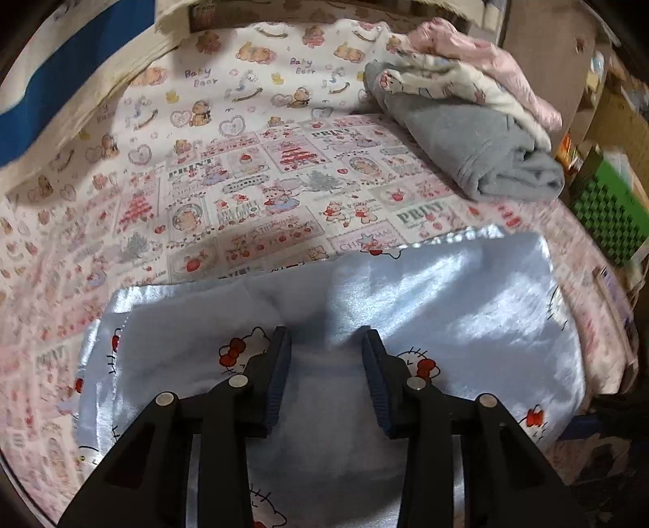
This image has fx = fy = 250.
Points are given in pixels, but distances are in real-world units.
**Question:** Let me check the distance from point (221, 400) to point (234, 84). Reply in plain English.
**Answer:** It's about 12.3 inches.

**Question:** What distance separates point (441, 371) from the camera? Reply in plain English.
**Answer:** Looks like 4.2 inches.

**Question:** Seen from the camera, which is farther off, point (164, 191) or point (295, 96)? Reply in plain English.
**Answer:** point (295, 96)

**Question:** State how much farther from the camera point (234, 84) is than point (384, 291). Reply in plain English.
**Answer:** Around 3.9 inches, I think.

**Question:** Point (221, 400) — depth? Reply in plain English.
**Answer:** It's roughly 2.5 inches from the lens.

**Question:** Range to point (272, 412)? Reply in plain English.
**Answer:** Around 2.8 inches.

